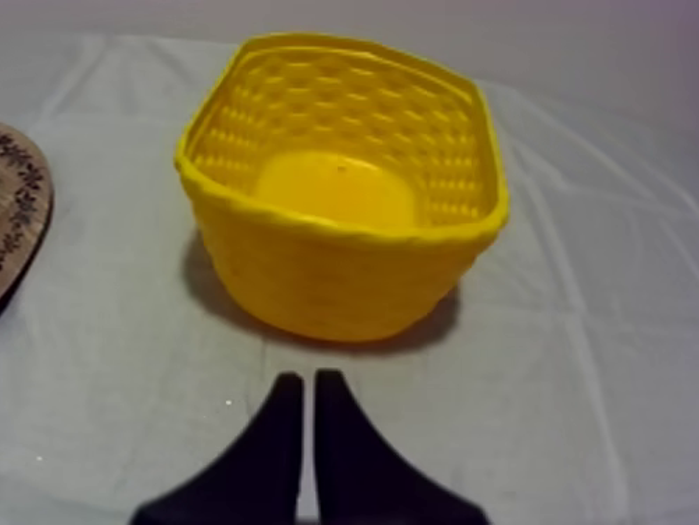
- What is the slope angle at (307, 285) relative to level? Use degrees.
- Around 85 deg.
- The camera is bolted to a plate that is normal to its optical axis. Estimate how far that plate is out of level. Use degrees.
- Around 45 deg.
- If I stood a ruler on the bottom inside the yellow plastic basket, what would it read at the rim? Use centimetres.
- Around 10 cm.
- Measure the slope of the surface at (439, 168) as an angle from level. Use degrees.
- Around 76 deg.
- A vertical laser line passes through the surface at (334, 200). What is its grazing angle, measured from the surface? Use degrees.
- Around 89 deg.
